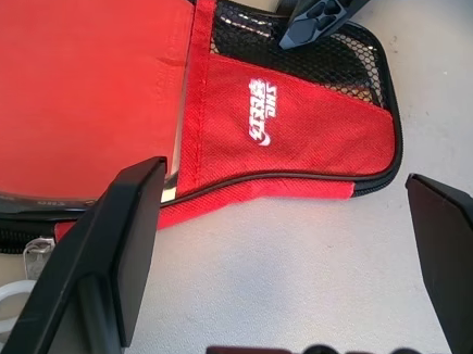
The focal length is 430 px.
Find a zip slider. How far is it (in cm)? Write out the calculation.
Pixel: (39, 249)
Endpoints: (26, 274), (44, 237)
Size in the image = sqrt((44 - 26)^2 + (274 - 237)^2) = 41 px
Physical size: about 1.9 cm
Distance from the camera = focal length * physical size / size in the image = 430 * 1.9 / 41 = 19.9 cm
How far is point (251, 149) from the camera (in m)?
0.24
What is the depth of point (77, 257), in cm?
8.1
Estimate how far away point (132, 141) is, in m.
0.23
